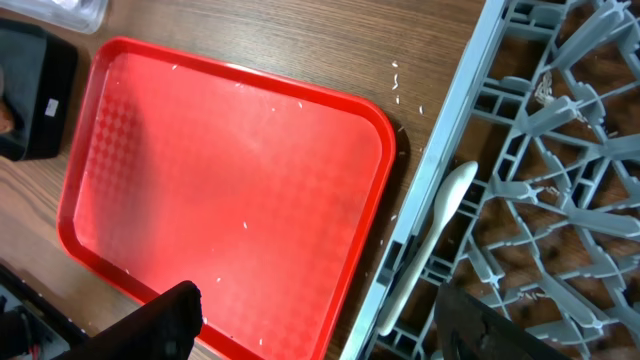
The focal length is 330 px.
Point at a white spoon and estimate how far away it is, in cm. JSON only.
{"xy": [454, 186], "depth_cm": 24.0}
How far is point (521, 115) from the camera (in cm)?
24.6
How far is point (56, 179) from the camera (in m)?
0.462
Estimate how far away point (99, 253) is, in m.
0.428
